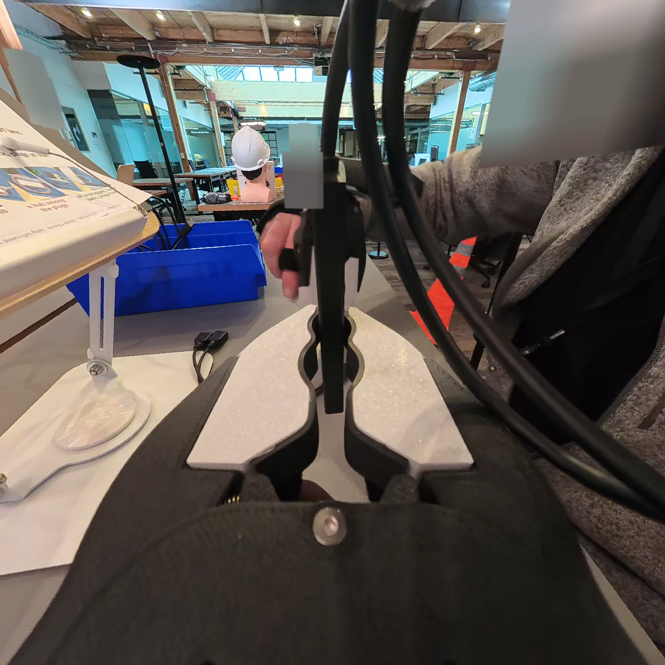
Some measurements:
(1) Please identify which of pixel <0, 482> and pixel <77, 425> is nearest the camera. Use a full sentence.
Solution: In the comparison between pixel <0, 482> and pixel <77, 425>, the closer to the camera is pixel <0, 482>.
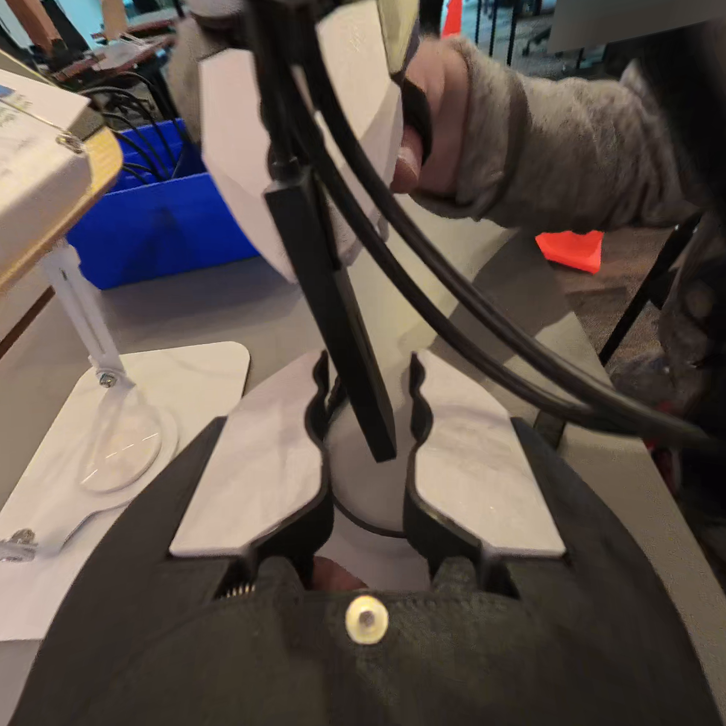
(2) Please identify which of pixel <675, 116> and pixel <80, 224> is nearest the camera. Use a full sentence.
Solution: In the comparison between pixel <675, 116> and pixel <80, 224>, the closer to the camera is pixel <675, 116>.
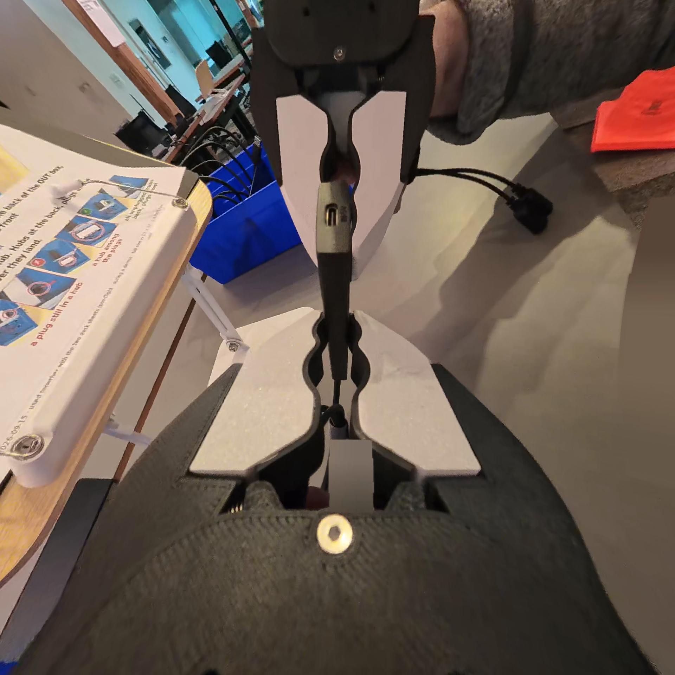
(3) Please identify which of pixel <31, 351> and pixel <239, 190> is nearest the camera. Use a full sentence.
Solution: In the comparison between pixel <31, 351> and pixel <239, 190>, the closer to the camera is pixel <31, 351>.
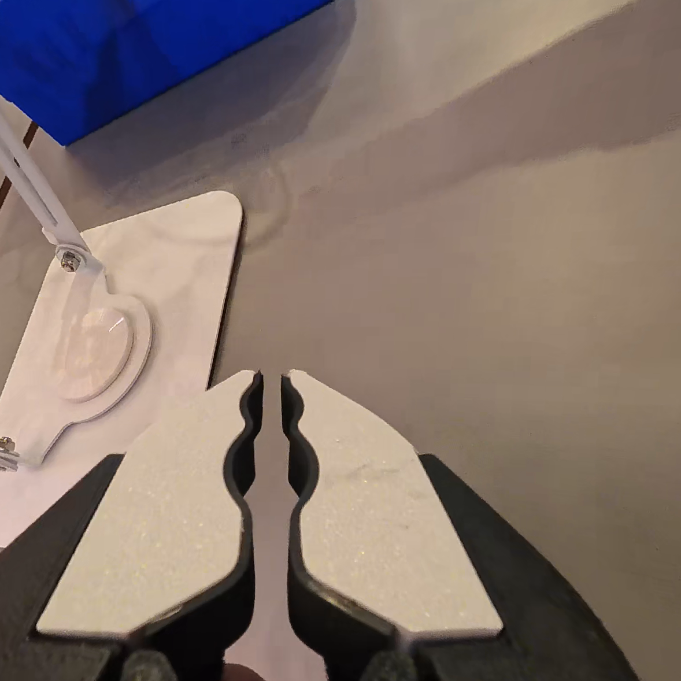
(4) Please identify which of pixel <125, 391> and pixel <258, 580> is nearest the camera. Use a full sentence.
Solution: In the comparison between pixel <125, 391> and pixel <258, 580>, the closer to the camera is pixel <258, 580>.
